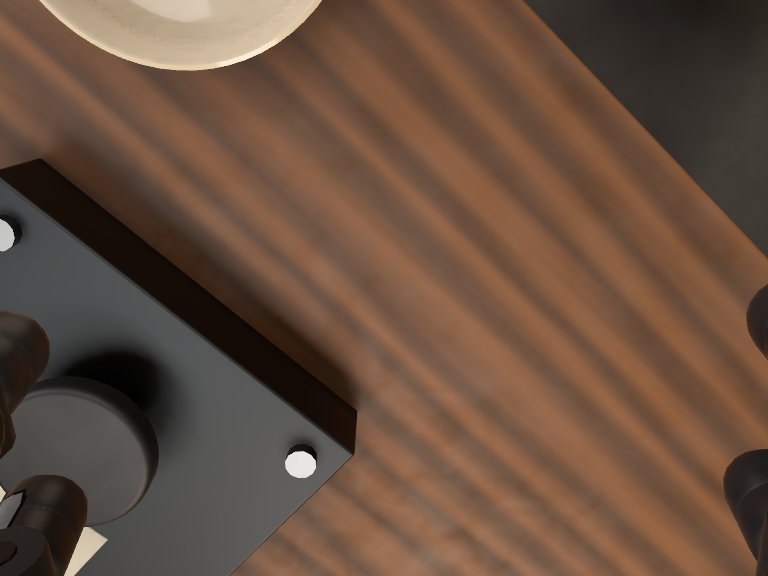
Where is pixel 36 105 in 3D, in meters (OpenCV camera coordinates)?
(-0.174, -0.092, 0.336)

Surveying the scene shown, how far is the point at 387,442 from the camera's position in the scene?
0.399 metres

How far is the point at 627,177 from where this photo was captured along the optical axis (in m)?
0.349

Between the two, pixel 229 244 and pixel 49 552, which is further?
pixel 229 244

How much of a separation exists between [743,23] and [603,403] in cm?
100.6

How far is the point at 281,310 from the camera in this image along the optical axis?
14.64 inches

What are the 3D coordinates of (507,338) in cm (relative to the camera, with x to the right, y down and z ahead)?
(7.0, 2.8, 37.8)

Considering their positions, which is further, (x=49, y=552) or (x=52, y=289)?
(x=52, y=289)

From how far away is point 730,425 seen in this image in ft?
1.301

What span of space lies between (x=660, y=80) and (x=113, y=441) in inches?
43.93

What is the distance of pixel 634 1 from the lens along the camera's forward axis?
1108mm

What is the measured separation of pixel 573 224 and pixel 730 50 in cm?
98.6

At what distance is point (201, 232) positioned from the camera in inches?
14.08

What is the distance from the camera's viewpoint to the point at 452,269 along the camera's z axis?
14.36 inches

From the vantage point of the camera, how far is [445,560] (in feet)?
1.400

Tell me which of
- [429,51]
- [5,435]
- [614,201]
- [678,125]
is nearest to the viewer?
[5,435]

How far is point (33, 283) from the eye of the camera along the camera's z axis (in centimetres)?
31.9

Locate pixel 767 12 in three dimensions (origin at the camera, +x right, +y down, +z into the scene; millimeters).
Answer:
(637, -458, 1114)

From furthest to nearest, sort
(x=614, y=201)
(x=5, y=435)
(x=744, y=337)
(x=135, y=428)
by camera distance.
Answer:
1. (x=744, y=337)
2. (x=614, y=201)
3. (x=135, y=428)
4. (x=5, y=435)

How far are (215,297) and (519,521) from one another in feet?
0.758

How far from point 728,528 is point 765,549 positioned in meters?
0.356

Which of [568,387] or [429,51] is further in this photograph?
[568,387]
